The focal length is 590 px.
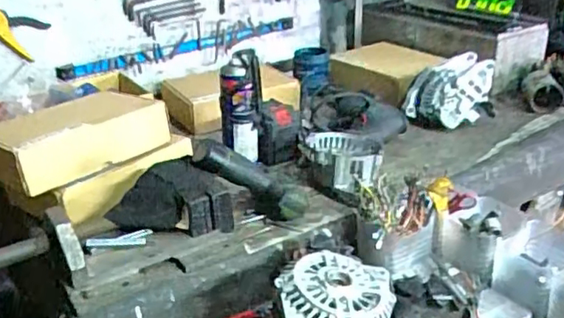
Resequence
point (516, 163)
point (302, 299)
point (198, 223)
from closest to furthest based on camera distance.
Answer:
point (302, 299) → point (198, 223) → point (516, 163)

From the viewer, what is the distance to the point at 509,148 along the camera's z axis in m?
1.206

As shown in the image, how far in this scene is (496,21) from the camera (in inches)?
65.24

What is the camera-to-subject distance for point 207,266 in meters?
0.848

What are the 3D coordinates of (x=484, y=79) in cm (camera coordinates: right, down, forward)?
(42.1, -16.5, 126.9)

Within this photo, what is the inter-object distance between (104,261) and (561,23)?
1321 mm

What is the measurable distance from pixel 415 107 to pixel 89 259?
30.65 inches

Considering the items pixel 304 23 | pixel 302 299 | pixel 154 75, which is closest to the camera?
pixel 302 299

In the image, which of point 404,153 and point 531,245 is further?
point 404,153

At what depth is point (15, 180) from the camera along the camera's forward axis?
911 millimetres

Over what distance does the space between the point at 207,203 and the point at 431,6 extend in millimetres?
1126

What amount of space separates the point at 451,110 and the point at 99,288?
81.5cm

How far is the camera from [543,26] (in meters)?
1.514

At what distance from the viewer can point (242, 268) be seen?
2.878 feet

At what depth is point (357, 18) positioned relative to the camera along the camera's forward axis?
192.4 cm

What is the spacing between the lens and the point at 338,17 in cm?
192.3

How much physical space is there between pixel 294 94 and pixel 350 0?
60.4cm

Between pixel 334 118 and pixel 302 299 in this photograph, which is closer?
pixel 302 299

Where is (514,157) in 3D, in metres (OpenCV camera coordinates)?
(0.453, -0.003, 1.191)

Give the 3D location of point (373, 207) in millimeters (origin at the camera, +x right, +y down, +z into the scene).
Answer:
(139, 73, 908)

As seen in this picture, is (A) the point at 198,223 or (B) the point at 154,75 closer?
(A) the point at 198,223

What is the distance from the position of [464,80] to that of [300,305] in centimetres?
75.0

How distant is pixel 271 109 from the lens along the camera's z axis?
1.130 meters
